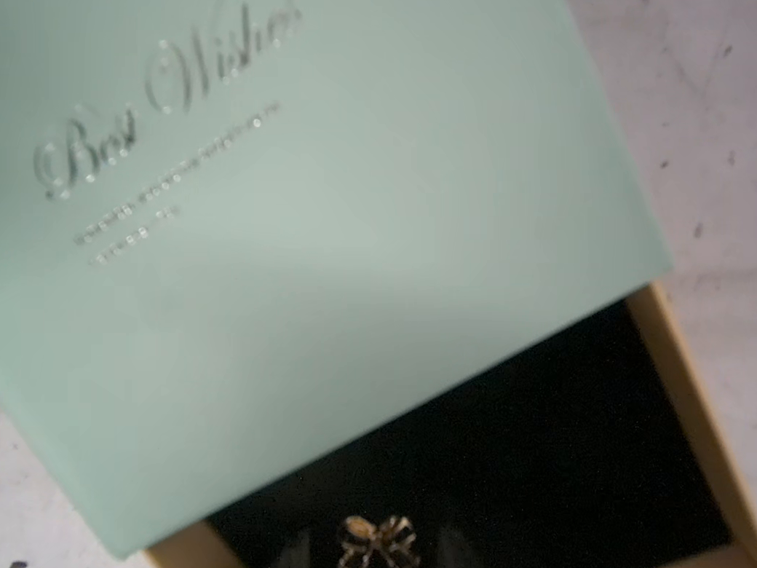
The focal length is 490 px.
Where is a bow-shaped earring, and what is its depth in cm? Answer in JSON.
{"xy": [391, 537], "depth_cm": 10.9}
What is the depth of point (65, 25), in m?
0.066
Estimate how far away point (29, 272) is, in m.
0.072
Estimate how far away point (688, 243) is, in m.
0.096
